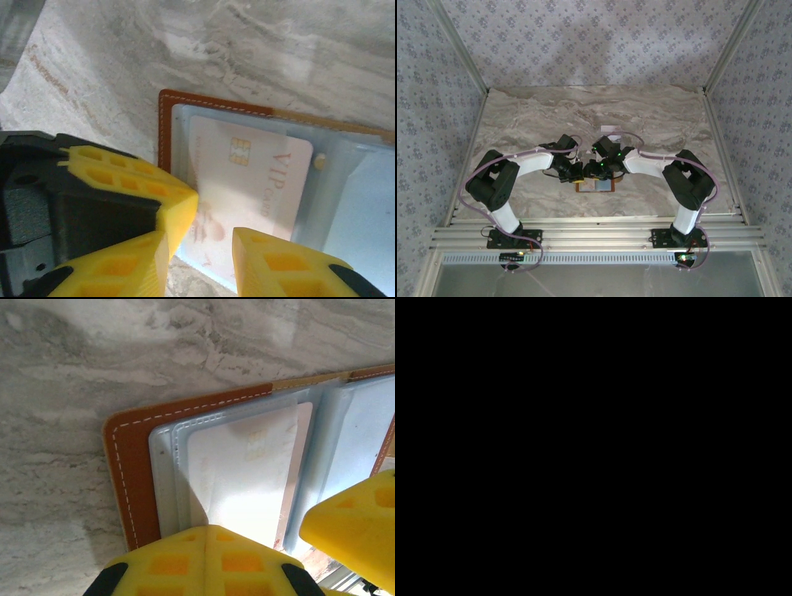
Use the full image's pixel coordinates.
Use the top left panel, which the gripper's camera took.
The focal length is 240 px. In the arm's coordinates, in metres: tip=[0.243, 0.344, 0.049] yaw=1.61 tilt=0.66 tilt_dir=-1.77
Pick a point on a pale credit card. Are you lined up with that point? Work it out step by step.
Pale credit card: at (259, 164)
Where the gripper would land if lowered vertically: (235, 209)
Error right in the image: about 0.010 m
Error up in the image: about 0.025 m
Image right, in the arm's axes = (cos(yaw), sin(yaw)) = (cos(1.61), sin(1.61)) = (-0.039, 0.999)
Image up, in the arm's axes = (-sin(yaw), cos(yaw)) = (-0.999, -0.039)
Move = error right * image right + error up * image up = 0.010 * (-0.039, 0.999) + 0.025 * (-0.999, -0.039) = (-0.025, 0.009) m
New position = tip + move = (0.243, 0.344) + (-0.025, 0.009) = (0.218, 0.353) m
Distance to move = sqrt((-0.025)^2 + 0.009^2) = 0.027 m
Lined up (within 0.02 m)? 0.027 >= 0.02, so no
